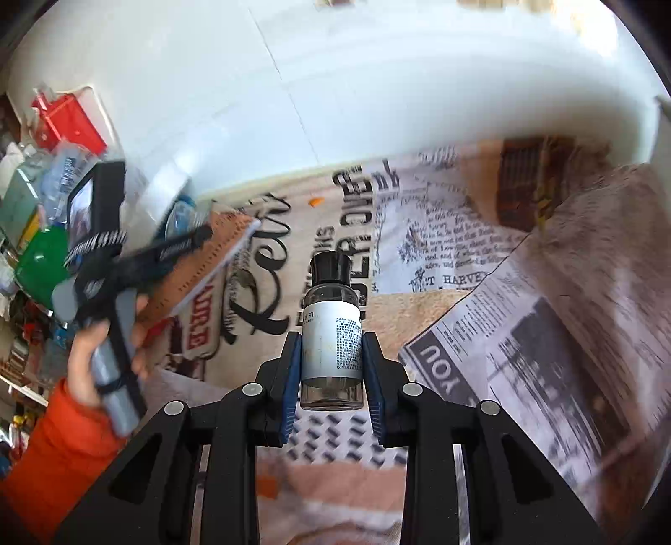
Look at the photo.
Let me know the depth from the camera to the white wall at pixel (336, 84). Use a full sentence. The depth of the white wall at pixel (336, 84) is 24.2cm.
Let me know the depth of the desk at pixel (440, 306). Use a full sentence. The depth of the desk at pixel (440, 306) is 21.2cm.
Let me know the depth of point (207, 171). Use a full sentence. The depth of point (207, 171) is 38.9cm.
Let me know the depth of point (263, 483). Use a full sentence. The depth of point (263, 483) is 16.0cm.
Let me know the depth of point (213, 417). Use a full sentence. The depth of point (213, 417) is 6.8cm.
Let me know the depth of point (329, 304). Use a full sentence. The depth of point (329, 304) is 12.0cm.
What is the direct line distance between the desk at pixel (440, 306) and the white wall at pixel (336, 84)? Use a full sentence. The segment joining the desk at pixel (440, 306) and the white wall at pixel (336, 84) has a length of 27.2cm.
